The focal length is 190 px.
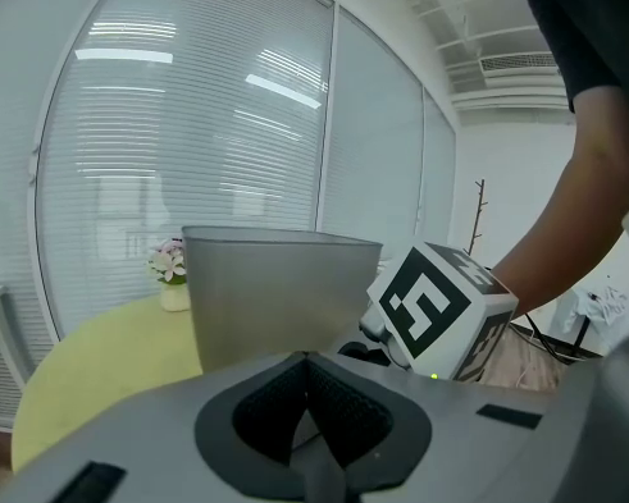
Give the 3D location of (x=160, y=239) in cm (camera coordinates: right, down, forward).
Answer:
(-53.1, -4.3, 55.9)

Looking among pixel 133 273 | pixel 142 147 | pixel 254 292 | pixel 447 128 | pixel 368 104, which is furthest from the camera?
pixel 447 128

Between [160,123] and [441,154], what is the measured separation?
2.194m

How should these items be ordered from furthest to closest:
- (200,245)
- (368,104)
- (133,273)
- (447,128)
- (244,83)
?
(447,128), (368,104), (244,83), (133,273), (200,245)

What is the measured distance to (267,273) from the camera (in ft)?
0.811

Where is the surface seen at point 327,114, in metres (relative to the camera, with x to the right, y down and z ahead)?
(0.068, -0.665, 0.829)

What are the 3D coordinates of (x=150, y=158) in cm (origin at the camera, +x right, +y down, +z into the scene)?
(-53.7, -31.5, 48.2)

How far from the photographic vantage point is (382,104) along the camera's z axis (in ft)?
3.403

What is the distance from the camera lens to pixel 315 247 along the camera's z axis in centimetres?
28.6

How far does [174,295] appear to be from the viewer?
45.5 cm

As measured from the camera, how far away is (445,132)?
1647 millimetres

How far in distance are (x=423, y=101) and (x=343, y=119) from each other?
109.3 centimetres

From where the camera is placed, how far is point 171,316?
0.449 meters

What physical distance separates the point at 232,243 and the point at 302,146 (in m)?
0.759

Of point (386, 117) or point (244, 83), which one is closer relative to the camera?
point (244, 83)

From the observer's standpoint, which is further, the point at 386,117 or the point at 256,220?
the point at 386,117

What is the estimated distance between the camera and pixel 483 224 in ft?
6.032

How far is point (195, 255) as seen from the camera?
20.6 cm

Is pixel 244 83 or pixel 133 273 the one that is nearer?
pixel 133 273

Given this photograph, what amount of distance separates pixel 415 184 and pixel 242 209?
4.395 feet

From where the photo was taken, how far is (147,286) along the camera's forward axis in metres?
0.551

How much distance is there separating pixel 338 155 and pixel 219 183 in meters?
0.594

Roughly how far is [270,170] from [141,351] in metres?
0.740
